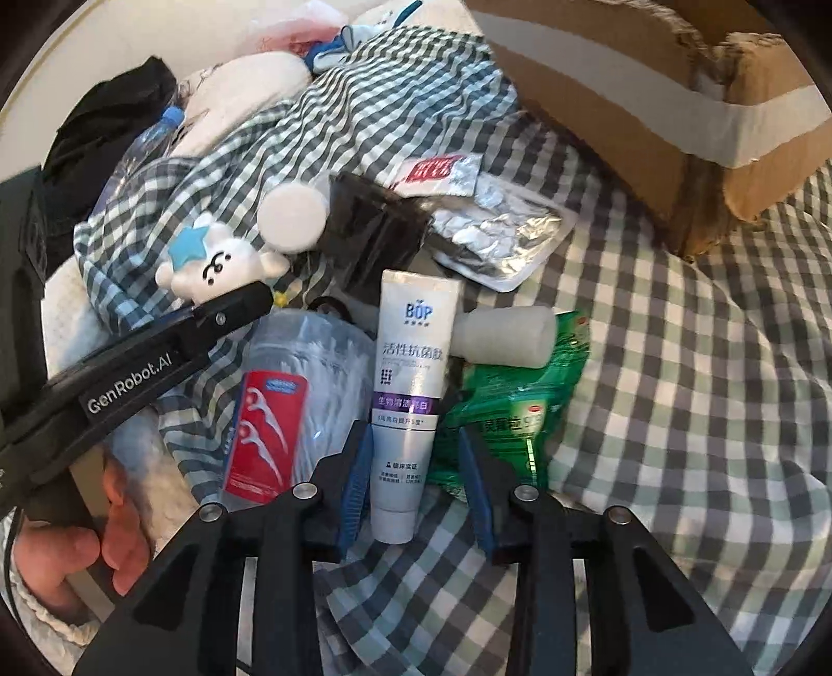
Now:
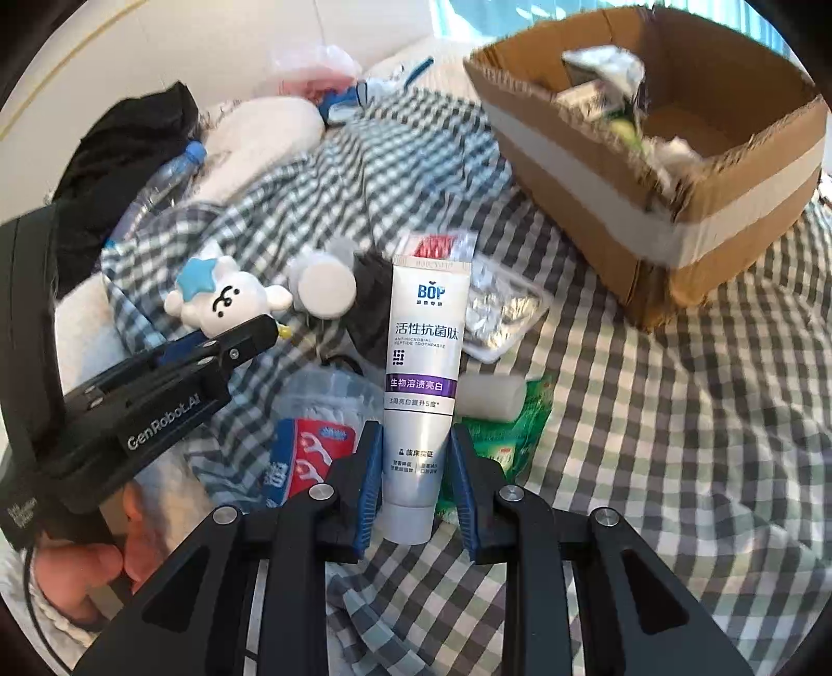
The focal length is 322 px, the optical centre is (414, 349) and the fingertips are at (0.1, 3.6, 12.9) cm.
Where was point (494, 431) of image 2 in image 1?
[518, 381]
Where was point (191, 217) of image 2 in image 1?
[160, 173]
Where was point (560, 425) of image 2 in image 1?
[599, 371]
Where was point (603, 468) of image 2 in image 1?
[654, 427]
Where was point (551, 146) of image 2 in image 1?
[557, 35]
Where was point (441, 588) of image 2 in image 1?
[453, 585]
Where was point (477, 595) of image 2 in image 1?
[495, 594]
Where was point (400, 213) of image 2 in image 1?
[392, 140]
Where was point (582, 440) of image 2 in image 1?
[627, 390]
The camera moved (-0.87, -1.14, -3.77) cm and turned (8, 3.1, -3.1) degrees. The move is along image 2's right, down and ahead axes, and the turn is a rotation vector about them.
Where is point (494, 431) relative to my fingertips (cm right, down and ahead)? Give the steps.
Match in image 1: (518, 381)
Lens distortion: small
Corrected for the turn = (518, 381) rotated by (-8, -3.1, 3.1) degrees = (498, 432)
Parallax in x = 498 - 494 = 4 px, too small to triangulate
Estimated depth ≈ 15.3 cm
Right of the camera = (x - centre x) * depth / focal length = (494 - 414) * 15.3 / 322 = 3.8 cm
Down from the camera = (y - centre y) * depth / focal length = (431 - 349) * 15.3 / 322 = 3.9 cm
From the fingertips = (right, down, depth) - fingertips = (3.8, 3.9, 15.3) - (0.1, 3.6, 12.9) = (3.7, 0.3, 2.4) cm
If I closed now, would that point be between the fingertips? no
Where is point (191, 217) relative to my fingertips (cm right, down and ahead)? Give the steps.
Match in image 1: (160, 173)
Lens distortion: too large to triangulate
Estimated depth ≈ 20.4 cm
Right of the camera ≈ -18.7 cm
Down from the camera ≈ -11.1 cm
From the fingertips = (right, down, depth) - fingertips = (-18.7, -11.1, 20.4) - (0.1, 3.6, 12.9) = (-18.8, -14.7, 7.5) cm
If I closed now, would that point be between the fingertips? no
